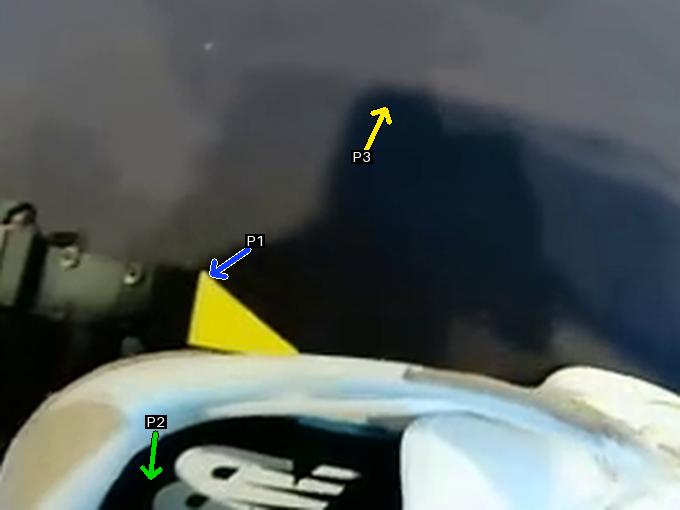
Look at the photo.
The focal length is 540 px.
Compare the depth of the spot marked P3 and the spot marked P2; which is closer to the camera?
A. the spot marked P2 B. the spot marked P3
A. the spot marked P2
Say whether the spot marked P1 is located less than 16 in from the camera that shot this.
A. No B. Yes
B. Yes
